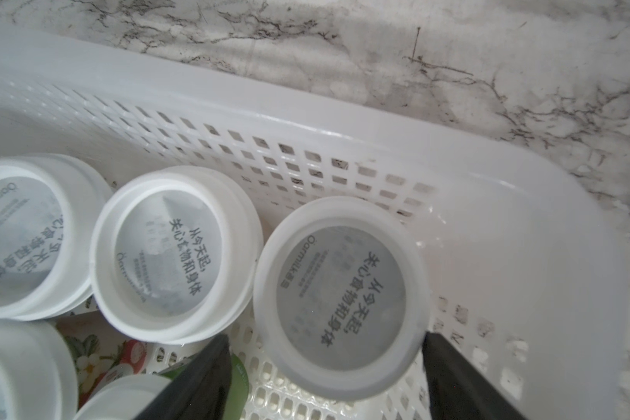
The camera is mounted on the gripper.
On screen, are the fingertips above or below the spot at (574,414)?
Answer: Above.
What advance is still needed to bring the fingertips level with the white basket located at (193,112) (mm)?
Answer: 32 mm.
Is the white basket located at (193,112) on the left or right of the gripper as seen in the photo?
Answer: Left.
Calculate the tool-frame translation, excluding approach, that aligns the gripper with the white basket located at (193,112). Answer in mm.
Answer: Left 46 mm, up 74 mm.
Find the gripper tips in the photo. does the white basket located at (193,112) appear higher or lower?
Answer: Higher.
